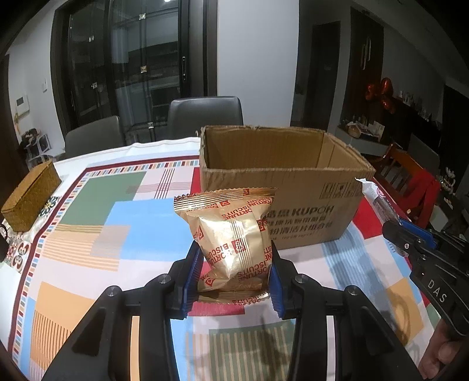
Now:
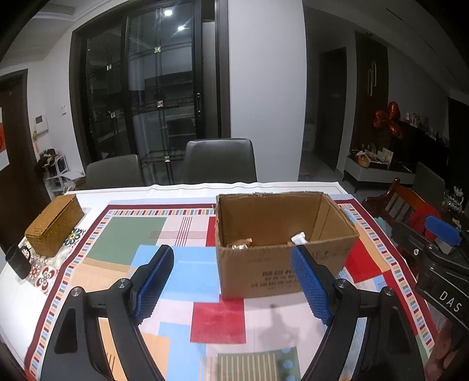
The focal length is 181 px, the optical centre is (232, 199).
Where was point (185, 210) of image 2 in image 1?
[167, 163]
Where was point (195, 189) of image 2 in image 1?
[179, 143]
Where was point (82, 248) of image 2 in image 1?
[56, 215]
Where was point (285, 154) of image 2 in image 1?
[274, 118]
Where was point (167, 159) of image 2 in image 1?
[151, 125]
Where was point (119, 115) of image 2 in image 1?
[102, 89]
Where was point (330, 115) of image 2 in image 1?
[320, 86]
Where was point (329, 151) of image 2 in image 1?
[319, 122]
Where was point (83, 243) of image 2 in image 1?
[58, 209]
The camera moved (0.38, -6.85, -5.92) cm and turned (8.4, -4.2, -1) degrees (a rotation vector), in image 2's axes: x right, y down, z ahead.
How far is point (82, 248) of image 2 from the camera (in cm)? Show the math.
In image 1: (56, 215)
Lens distortion: too large to triangulate
Estimated depth: about 39.6 cm
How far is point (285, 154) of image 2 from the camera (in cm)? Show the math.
In image 1: (274, 118)
Lens distortion: too large to triangulate
Estimated depth: about 141.3 cm
